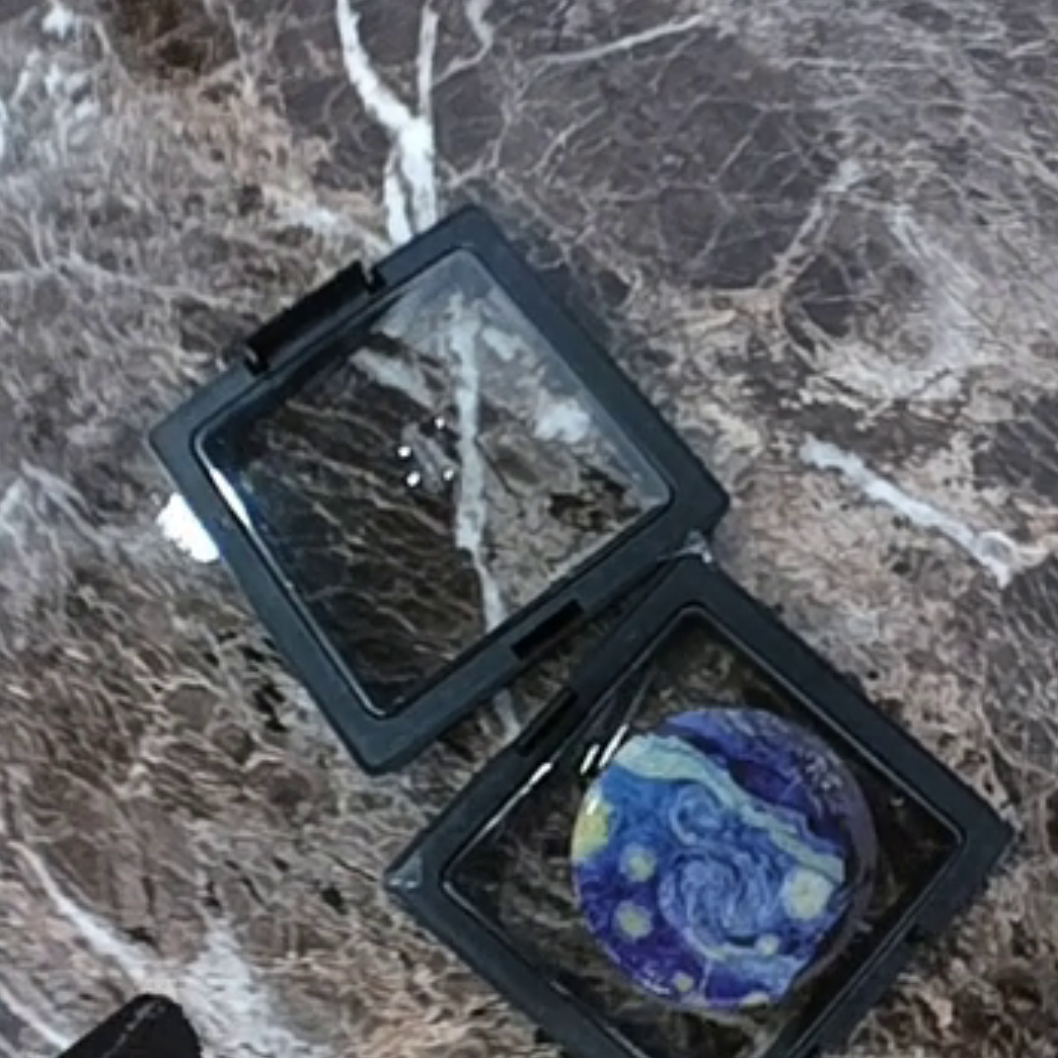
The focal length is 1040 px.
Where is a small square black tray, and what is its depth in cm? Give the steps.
Location: (484, 877)
Edge pixels: (551, 1033), (856, 690)
Span in the image = sqrt((856 - 551)^2 + (1033 - 690)^2) = 459 px
Real span: about 6.9 cm
Depth = focal length * real span / span in the image = 1040 * 6.9 / 459 = 15.6 cm
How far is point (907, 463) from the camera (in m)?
0.173
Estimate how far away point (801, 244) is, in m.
0.183
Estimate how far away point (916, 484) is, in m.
0.173
